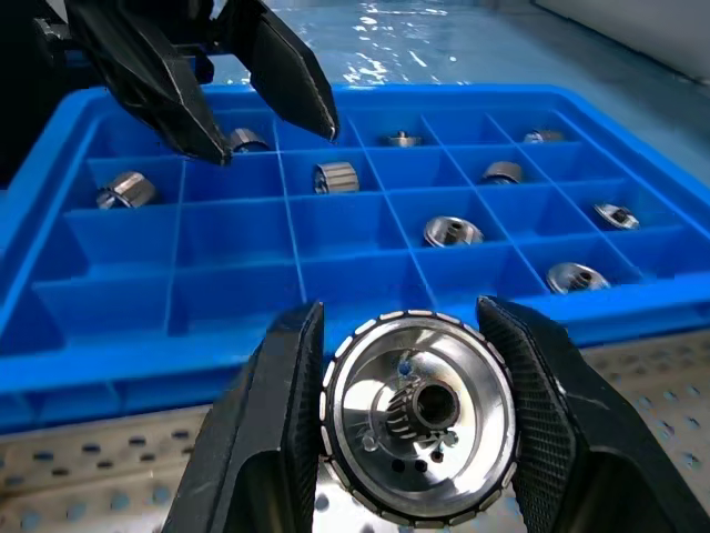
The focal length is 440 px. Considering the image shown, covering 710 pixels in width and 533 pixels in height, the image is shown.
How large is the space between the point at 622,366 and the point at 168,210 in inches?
9.17

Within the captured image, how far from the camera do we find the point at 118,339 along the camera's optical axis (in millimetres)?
193

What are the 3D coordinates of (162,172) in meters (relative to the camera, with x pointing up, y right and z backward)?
(0.054, -0.110, -0.254)

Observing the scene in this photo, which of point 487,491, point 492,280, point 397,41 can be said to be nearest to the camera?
point 487,491

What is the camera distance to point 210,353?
5.49 inches

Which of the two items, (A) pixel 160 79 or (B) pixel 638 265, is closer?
(A) pixel 160 79

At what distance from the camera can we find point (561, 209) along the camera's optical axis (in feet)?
0.867

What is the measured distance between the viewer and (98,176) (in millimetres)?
248

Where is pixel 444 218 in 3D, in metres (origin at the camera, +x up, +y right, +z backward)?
(0.026, 0.053, -0.249)

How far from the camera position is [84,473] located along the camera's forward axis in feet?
0.503

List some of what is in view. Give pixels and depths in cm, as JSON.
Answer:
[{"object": "metal rollers", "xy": [418, 414], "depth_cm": 7.5}]

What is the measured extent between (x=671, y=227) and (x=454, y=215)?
0.122m

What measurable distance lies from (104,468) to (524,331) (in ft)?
0.500

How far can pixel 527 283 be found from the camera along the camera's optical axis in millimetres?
212

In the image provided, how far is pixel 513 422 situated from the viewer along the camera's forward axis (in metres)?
0.075

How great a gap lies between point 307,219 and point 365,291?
56 mm

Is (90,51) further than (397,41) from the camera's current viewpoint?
No

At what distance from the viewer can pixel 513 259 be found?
22.2 centimetres
